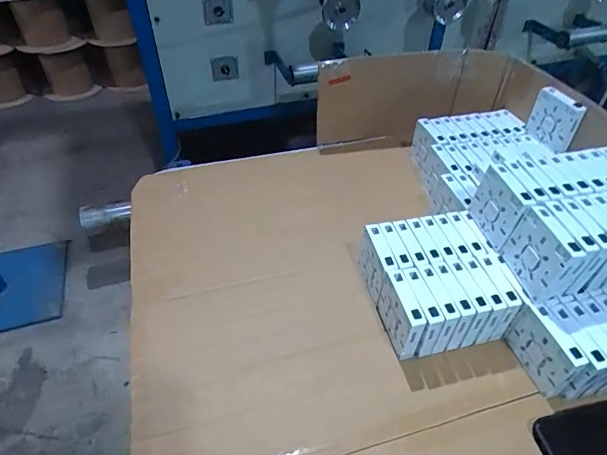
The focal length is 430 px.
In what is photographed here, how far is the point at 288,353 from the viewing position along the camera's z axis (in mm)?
586

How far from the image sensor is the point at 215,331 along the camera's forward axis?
610 mm

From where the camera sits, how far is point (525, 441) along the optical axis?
0.491 m

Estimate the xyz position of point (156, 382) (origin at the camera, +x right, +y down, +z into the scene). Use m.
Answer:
(-0.187, 0.198, 0.543)

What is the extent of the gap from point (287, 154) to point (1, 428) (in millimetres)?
1134

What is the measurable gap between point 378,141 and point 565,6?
4.367 feet

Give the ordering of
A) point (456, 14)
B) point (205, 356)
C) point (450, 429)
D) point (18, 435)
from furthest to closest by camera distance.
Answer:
1. point (456, 14)
2. point (18, 435)
3. point (205, 356)
4. point (450, 429)

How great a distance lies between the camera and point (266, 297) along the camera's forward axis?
64.4cm

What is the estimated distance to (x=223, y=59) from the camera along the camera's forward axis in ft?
4.694

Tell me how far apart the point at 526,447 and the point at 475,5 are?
1.583 m

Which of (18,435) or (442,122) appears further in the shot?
(18,435)

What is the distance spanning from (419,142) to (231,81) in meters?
0.852

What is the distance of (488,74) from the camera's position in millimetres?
861

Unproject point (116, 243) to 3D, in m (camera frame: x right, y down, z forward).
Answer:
(-0.697, 0.060, 1.585)

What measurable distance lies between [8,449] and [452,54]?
4.883ft

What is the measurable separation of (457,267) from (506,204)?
0.344ft

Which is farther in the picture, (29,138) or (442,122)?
(29,138)

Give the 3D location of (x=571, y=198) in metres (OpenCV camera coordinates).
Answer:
(0.338, -0.037, 0.537)

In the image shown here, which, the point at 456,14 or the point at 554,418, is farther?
the point at 456,14

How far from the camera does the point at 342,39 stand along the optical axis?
141.8 centimetres

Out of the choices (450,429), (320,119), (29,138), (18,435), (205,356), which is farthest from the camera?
(29,138)

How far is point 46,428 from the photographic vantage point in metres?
1.201

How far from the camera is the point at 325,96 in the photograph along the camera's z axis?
895 millimetres
